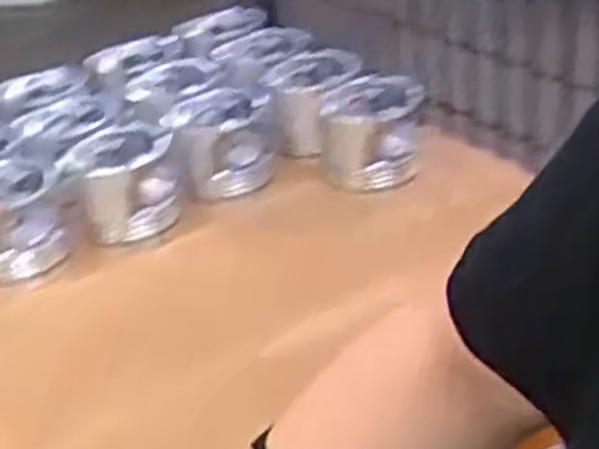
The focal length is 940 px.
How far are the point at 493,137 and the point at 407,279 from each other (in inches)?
8.19

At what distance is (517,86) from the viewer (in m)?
0.87

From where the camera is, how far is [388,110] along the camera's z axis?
2.893 ft

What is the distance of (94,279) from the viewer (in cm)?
82.6

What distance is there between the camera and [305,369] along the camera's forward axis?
2.443 ft

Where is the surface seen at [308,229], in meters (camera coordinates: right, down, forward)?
(0.008, 0.004, 0.861)

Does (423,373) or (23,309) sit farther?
(23,309)

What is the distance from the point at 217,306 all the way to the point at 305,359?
0.10m

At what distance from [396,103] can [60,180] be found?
319 mm

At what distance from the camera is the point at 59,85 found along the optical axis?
103.1cm

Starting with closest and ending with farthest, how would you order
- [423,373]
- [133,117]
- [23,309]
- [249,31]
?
[423,373] < [23,309] < [133,117] < [249,31]

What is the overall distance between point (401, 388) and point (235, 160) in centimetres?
55.4

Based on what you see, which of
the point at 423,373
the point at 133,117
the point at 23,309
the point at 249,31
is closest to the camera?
the point at 423,373

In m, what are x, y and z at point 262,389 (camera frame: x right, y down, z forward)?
(-0.029, 0.130, 0.741)

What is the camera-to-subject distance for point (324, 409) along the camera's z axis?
1.344ft

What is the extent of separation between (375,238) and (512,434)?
0.48 m

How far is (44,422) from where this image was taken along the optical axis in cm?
74.2

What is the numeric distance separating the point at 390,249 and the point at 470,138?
0.16 meters

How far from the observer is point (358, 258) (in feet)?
2.76

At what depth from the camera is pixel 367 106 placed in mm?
907

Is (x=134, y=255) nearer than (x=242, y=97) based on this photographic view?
Yes

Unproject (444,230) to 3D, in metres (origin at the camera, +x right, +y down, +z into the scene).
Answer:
(0.134, 0.006, 0.863)

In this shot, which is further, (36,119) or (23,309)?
(36,119)
